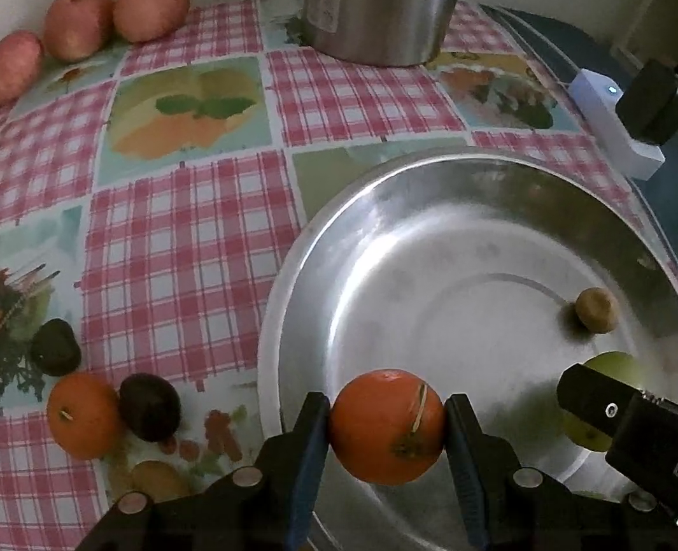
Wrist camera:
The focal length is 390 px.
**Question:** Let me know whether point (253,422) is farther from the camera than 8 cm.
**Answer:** yes

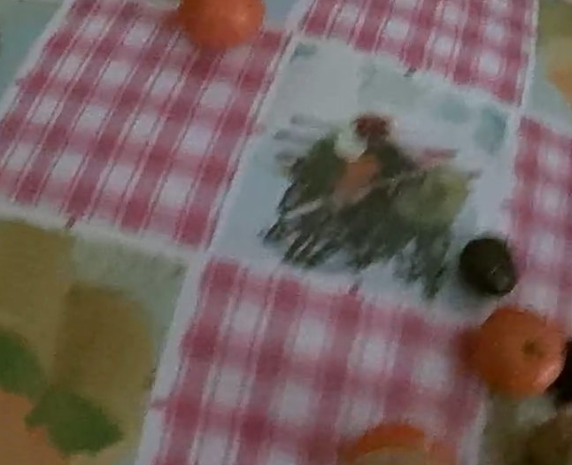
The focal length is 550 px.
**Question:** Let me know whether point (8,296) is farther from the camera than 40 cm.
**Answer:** no

